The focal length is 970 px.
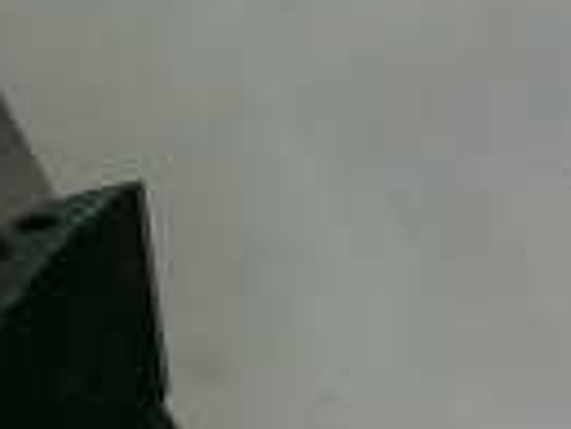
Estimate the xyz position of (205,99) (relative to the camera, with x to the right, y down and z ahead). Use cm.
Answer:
(-1.4, -2.2, 18.5)

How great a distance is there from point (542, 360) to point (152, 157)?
8.5 centimetres

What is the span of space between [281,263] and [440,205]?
0.033 metres

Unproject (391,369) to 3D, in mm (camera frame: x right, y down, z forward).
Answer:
(22, 31, 192)

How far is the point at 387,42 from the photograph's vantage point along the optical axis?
0.577ft

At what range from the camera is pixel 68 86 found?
189 mm

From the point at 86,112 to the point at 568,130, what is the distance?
0.297ft

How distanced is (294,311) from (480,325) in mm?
36

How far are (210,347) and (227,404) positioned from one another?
1.3cm

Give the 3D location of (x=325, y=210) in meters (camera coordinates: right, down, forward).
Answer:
(0.008, -0.001, 0.186)

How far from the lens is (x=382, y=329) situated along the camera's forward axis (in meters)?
0.190

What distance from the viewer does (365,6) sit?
17.5 centimetres

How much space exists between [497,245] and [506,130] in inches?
0.88

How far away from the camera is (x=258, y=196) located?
18.8cm

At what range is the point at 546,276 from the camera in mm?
181

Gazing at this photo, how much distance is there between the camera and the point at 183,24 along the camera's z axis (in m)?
0.182

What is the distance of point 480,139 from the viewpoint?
0.177m

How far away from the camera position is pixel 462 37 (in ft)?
0.569
